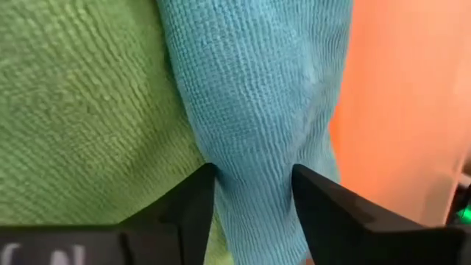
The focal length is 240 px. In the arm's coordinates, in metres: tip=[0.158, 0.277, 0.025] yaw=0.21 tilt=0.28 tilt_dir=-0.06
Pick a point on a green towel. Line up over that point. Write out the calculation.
Green towel: at (98, 150)
Spot straight below the gripper: (257, 173)
Offset right in the image: about -0.062 m
Offset up in the image: about 0.021 m
Image right, in the arm's axes = (cos(yaw), sin(yaw)) = (cos(0.21), sin(0.21)) = (0.978, 0.208)
Image up, in the arm's axes = (-sin(yaw), cos(yaw)) = (-0.208, 0.978)
Move = offset right * image right + offset up * image up = -0.062 * (0.978, 0.208) + 0.021 * (-0.208, 0.978) = (-0.065, 0.008) m
Target = tip + move = (0.158, 0.277) + (-0.065, 0.008) = (0.093, 0.285) m
Distance to move = sqrt((-0.065)^2 + 0.008^2) = 0.065 m
Lined up before the move (within 0.02 m)? 0.065 >= 0.02, so no
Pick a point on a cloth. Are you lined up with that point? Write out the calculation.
Cloth: at (257, 48)
Spot straight below the gripper: (257, 173)
Offset right in the image: about -0.005 m
Offset up in the image: about 0.055 m
Image right, in the arm's axes = (cos(yaw), sin(yaw)) = (cos(0.21), sin(0.21)) = (0.978, 0.208)
Image up, in the arm's axes = (-sin(yaw), cos(yaw)) = (-0.208, 0.978)
Move = offset right * image right + offset up * image up = -0.005 * (0.978, 0.208) + 0.055 * (-0.208, 0.978) = (-0.016, 0.053) m
Target = tip + move = (0.158, 0.277) + (-0.016, 0.053) = (0.142, 0.330) m
Distance to move = sqrt((-0.016)^2 + 0.053^2) = 0.055 m
Lined up (within 0.02 m)? 0.055 >= 0.02, so no
